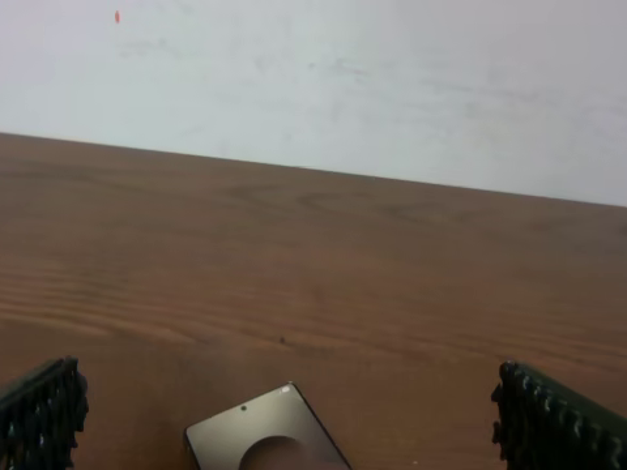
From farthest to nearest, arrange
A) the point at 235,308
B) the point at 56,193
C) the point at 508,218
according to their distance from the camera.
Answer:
the point at 508,218
the point at 56,193
the point at 235,308

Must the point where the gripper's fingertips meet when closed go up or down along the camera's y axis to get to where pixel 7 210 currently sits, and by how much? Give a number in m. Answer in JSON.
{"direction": "up", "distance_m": 0.058}

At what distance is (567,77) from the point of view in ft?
1.898

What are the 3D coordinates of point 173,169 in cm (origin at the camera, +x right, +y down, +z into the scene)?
(-18.2, -8.5, 54.4)

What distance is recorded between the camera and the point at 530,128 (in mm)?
611

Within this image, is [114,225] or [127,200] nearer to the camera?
[114,225]

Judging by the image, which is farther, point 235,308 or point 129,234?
point 129,234

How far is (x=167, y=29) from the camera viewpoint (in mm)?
510

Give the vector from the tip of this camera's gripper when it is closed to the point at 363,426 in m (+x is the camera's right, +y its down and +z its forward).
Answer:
(0.037, 0.090, 0.180)

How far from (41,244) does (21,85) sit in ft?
0.934

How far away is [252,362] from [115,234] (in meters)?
0.202

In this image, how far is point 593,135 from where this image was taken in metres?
0.623

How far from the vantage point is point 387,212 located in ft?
1.765

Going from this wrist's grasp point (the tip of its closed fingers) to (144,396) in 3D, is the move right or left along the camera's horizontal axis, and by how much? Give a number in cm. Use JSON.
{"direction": "left", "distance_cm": 10.3}

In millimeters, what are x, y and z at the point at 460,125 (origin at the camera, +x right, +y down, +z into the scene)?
(206, -153, 602)

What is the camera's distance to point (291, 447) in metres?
0.242

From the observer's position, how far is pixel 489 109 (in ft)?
1.943

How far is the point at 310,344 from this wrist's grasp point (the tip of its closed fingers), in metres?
0.238

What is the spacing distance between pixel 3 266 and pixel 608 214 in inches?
30.18

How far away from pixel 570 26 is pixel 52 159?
674mm

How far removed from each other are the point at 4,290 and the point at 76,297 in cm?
5.5

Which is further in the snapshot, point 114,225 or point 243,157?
point 243,157

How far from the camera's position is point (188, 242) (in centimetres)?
41.4

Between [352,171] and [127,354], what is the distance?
42.1 centimetres

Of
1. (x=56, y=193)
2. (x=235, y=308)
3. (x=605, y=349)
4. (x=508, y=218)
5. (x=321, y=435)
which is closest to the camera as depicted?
(x=321, y=435)

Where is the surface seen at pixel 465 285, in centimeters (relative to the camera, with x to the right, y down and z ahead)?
(15.2, 5.0, 43.0)

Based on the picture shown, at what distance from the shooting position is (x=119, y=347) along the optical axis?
294 mm
